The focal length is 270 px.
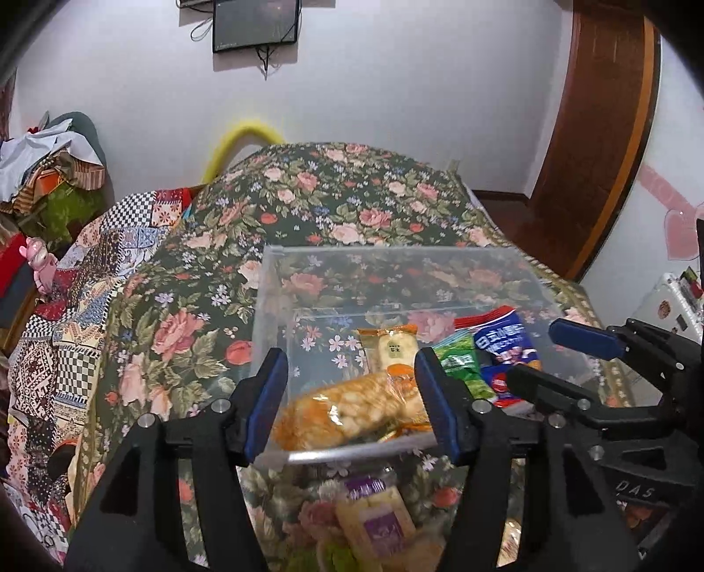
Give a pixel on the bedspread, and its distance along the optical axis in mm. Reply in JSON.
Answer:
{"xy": [185, 335], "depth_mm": 219}

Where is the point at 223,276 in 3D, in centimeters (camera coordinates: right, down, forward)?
(-15.4, -0.9, 29.8)

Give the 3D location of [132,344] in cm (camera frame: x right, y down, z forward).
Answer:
(-24.2, 6.6, 21.8)

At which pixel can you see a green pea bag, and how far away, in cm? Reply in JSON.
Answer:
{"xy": [462, 368], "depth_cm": 18.9}

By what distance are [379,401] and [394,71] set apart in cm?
152.9

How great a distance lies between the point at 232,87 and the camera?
3.127 ft

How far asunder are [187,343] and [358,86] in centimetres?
142.0

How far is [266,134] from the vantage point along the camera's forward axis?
3.898ft

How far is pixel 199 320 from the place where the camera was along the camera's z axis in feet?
0.769

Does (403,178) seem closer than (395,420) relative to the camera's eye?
No

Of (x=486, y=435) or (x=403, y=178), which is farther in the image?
(x=403, y=178)

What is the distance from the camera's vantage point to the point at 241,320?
24.5 cm

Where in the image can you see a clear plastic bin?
(273, 317)

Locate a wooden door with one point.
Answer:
(594, 132)

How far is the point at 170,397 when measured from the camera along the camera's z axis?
18.0 cm

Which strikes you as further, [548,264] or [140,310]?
[548,264]

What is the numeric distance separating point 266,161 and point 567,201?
2019mm

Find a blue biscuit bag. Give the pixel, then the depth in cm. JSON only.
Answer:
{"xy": [506, 348], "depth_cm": 19.8}

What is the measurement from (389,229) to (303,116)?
1.095 metres

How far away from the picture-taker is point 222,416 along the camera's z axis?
6.8cm

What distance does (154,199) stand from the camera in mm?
674

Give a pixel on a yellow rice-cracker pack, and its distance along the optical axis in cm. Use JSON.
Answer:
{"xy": [396, 348], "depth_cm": 21.0}

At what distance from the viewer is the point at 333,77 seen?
106.1 centimetres
